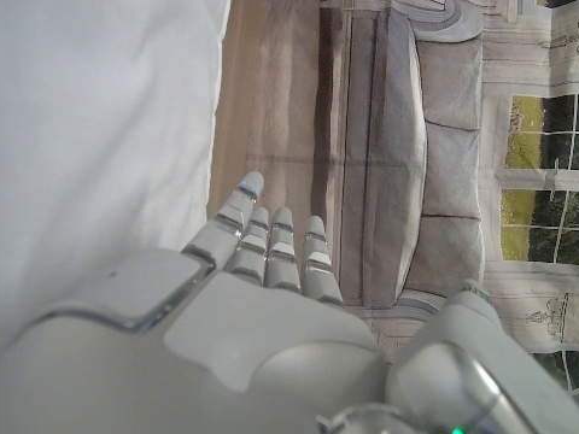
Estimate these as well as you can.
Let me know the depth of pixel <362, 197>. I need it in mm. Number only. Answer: 574
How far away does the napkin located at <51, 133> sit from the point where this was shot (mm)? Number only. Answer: 129
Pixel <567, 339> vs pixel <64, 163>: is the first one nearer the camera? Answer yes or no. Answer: No.
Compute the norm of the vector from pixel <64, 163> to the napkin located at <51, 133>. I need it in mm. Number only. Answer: 13
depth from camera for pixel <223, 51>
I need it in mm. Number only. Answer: 365
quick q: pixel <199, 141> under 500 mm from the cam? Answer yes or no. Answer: Yes.
